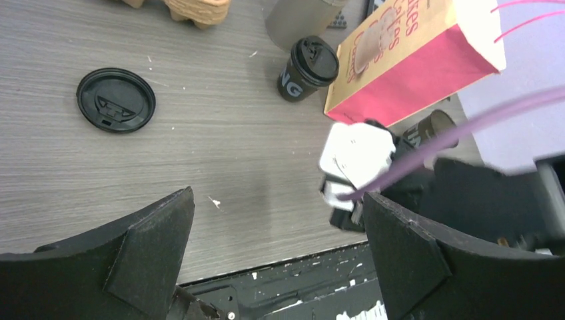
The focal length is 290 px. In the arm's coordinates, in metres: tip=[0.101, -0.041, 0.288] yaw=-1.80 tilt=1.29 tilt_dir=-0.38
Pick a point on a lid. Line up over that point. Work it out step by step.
Lid: at (114, 93)
Where the gripper would land: (182, 246)
Gap right in the picture ~ -0.117 m
Gap up in the picture ~ 0.195 m
Picture right, in the arm's axes = (cos(yaw), sin(yaw)) = (cos(-1.80), sin(-1.80)) = (-0.227, -0.974)
Picture up, in the arm's axes = (-sin(yaw), cos(yaw)) = (0.974, -0.227)
Move = gap right * picture right + gap up * picture up = -0.117 * (-0.227, -0.974) + 0.195 * (0.974, -0.227) = (0.216, 0.070) m
New position = tip + move = (0.101, -0.041) + (0.216, 0.070) = (0.317, 0.029) m
Length of the move = sqrt(0.216**2 + 0.070**2) = 0.227 m
Already lined up (within 0.02 m)? 0.227 >= 0.02, so no
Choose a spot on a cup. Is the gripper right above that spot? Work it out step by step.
Cup: at (308, 73)
Where the gripper would land: (182, 246)
Gap right in the picture ~ 0.146 m
Gap up in the picture ~ 0.264 m
Picture right, in the arm's axes = (cos(yaw), sin(yaw)) = (cos(-1.80), sin(-1.80)) = (-0.227, -0.974)
Picture up, in the arm's axes = (-sin(yaw), cos(yaw)) = (0.974, -0.227)
Move = gap right * picture right + gap up * picture up = 0.146 * (-0.227, -0.974) + 0.264 * (0.974, -0.227) = (0.224, -0.202) m
New position = tip + move = (0.101, -0.041) + (0.224, -0.202) = (0.325, -0.243) m
Length of the move = sqrt(0.224**2 + (-0.202)**2) = 0.302 m
Lined up (within 0.02 m)? 0.302 >= 0.02, so no
